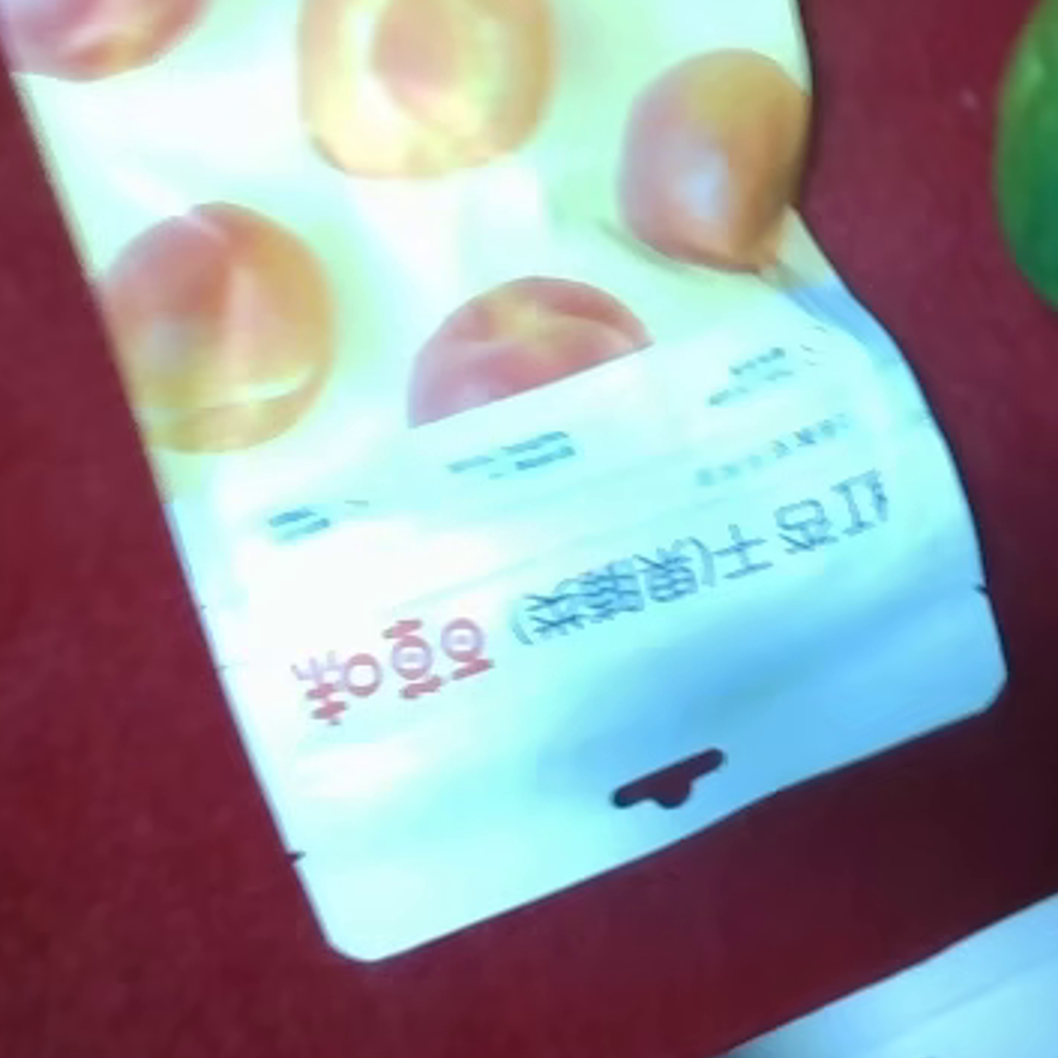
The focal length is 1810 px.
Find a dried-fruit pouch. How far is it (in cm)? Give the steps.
Location: (567, 502)
Edge pixels: (139, 426), (790, 200)
Span in pixels = sqrt((790 - 139)^2 + (426 - 200)^2) = 689 px
Real span: about 12.2 cm
Distance from the camera = focal length * real span / span in pixels = 1810 * 12.2 / 689 = 32.0 cm
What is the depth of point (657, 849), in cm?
33.7
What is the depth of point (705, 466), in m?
0.315
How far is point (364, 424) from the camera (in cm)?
31.3
